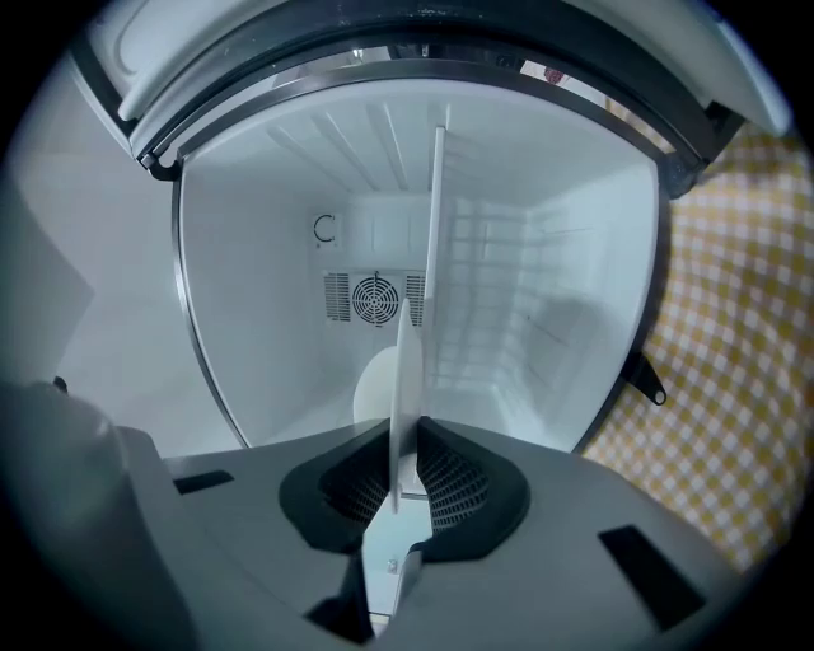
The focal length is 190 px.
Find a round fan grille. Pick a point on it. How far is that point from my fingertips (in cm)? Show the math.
Where the fingertips would meet: at (395, 416), depth ≈ 10.7 cm
Round fan grille: at (374, 295), depth ≈ 31.9 cm
Ahead = object depth − fingertip depth = 31.9 − 10.7 = 21.2 cm
Right of the fingertips ≈ -4.8 cm
Down from the fingertips ≈ -10.4 cm
Total distance = √(ahead² + right² + down²) = √(21.2² + (-4.8)² + (-10.4)²) = 24.1 cm
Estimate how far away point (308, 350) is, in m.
0.347
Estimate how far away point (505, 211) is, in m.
0.257
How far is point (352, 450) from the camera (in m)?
0.065
